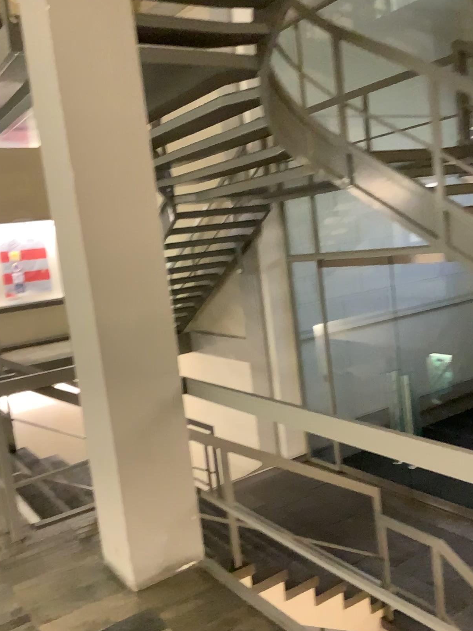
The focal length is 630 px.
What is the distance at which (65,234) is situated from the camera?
2.63m

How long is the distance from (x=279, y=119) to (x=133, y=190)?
2.38 metres

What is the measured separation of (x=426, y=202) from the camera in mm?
4171

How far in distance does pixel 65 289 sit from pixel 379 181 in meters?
2.62

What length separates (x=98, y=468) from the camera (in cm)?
285

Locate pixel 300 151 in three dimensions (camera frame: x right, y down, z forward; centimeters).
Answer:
(49, -126, 486)

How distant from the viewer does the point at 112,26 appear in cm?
267

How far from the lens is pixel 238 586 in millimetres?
2750

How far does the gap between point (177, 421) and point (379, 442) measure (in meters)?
1.34

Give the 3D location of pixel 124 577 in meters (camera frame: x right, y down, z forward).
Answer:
(-0.51, 1.19, 2.85)

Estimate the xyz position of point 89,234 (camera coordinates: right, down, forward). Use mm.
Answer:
(-619, -342, 2653)

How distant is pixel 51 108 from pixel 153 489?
67.6 inches

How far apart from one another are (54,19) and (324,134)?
109 inches

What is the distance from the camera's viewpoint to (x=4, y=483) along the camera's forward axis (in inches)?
141

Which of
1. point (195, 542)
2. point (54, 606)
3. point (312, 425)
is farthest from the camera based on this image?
point (195, 542)

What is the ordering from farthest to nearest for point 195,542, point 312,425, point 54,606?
point 195,542 > point 54,606 > point 312,425

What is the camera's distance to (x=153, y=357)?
2845mm

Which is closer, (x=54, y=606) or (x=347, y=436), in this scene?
(x=347, y=436)

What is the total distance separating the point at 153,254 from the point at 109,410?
0.71 meters

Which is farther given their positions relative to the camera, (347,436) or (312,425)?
(312,425)

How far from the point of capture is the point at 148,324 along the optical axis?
2.81m

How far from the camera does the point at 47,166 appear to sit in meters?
2.66
